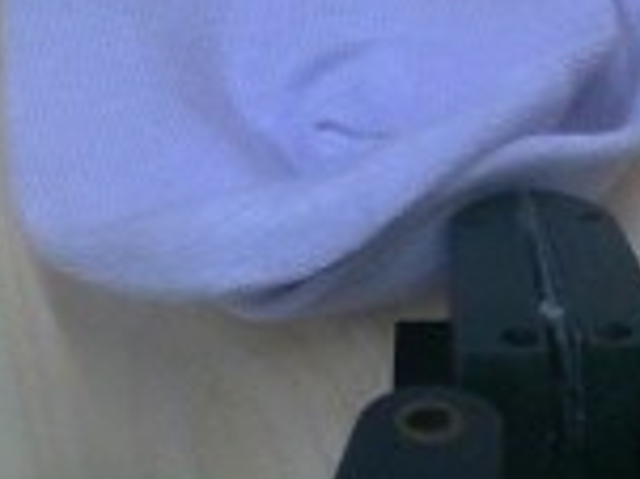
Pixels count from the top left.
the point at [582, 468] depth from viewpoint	6.4 cm
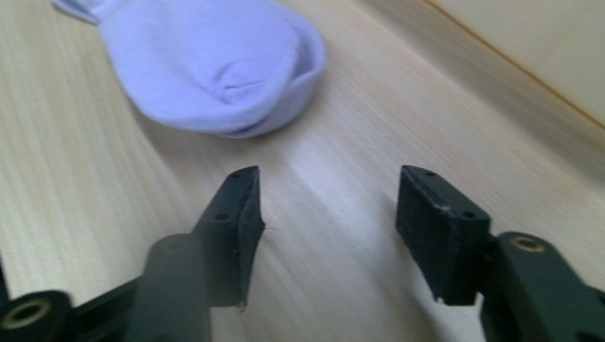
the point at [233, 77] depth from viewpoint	13.4 cm
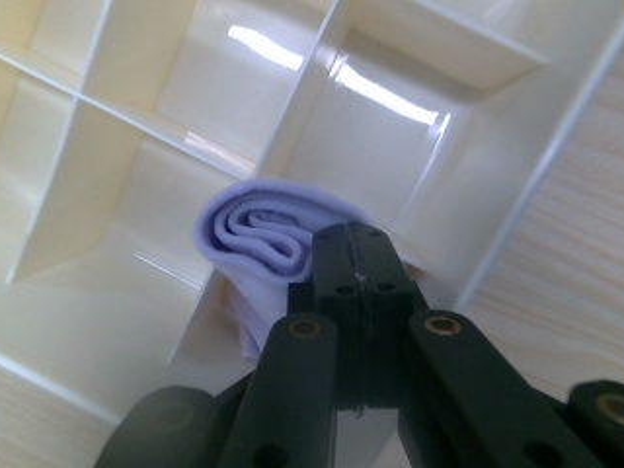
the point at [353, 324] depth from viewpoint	8.0 cm
